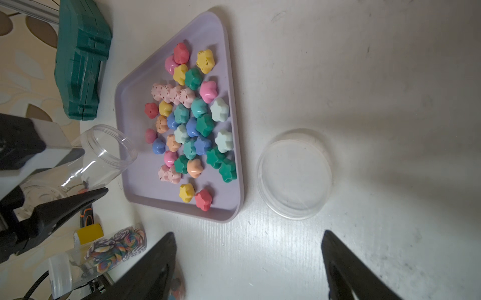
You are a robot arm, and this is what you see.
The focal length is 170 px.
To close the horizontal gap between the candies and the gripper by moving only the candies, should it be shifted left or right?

right

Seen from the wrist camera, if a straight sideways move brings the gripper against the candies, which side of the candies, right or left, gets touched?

right

